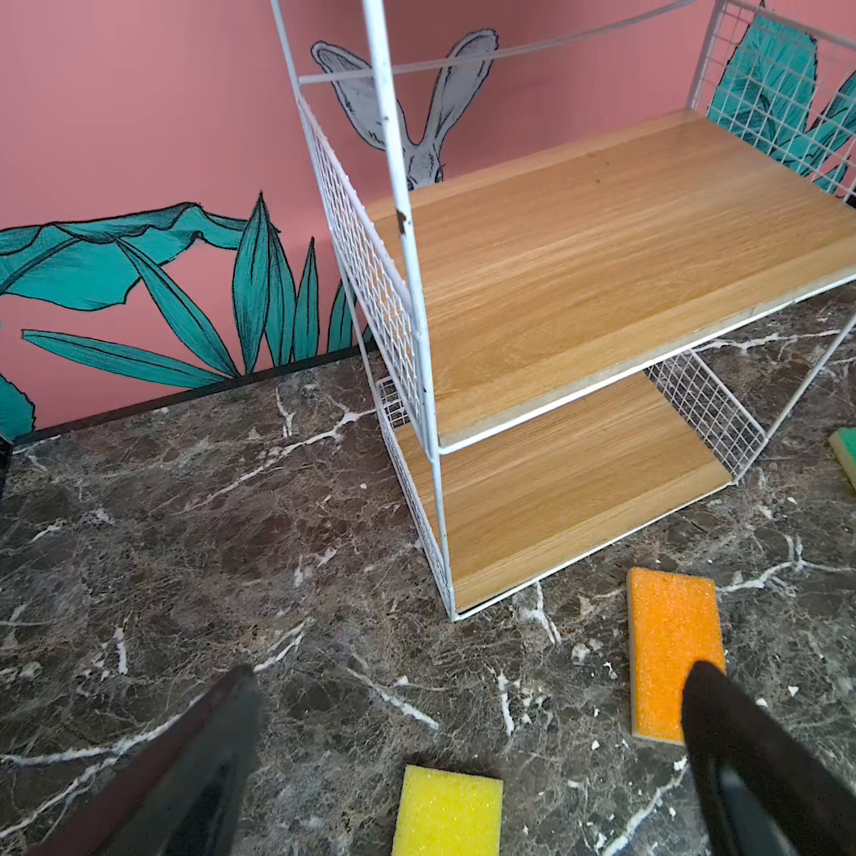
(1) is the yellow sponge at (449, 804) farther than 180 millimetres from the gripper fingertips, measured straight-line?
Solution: Yes
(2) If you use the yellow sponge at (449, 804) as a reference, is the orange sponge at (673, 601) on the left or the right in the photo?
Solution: Right
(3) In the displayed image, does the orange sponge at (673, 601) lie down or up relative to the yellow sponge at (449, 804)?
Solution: Up
